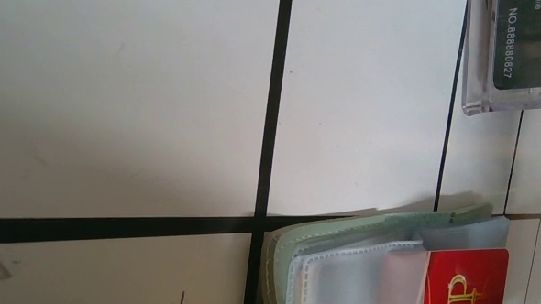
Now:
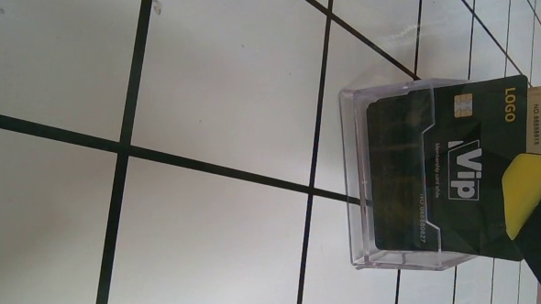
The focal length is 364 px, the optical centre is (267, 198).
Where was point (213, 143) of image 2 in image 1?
out of view
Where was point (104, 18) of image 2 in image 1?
out of view
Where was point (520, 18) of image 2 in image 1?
out of view
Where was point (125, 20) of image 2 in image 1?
out of view
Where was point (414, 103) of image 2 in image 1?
out of view
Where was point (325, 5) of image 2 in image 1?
out of view
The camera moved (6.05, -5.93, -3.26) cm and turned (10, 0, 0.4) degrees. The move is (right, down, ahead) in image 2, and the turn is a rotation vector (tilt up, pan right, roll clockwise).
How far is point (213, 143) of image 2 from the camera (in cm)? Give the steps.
Same point in image 1: out of view, so can't triangulate
Depth ≈ 15.3 cm
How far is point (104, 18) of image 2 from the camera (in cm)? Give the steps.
Same point in image 1: out of view, so can't triangulate
Depth ≈ 12.4 cm
